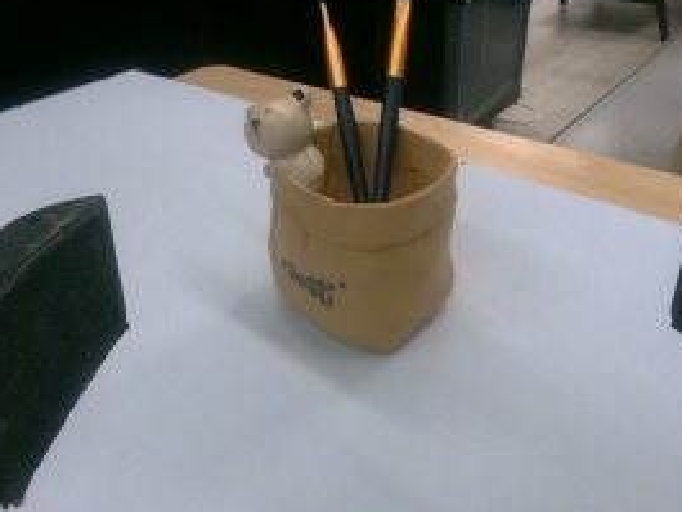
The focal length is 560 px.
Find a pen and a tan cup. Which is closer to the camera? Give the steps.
Pen: at (335, 70), depth ≈ 25.4 cm
Tan cup: at (359, 253), depth ≈ 21.2 cm
Compare the depths: 21.2 < 25.4
Closer: tan cup
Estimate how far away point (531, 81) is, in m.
2.486
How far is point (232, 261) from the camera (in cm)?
30.6
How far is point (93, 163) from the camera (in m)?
0.415
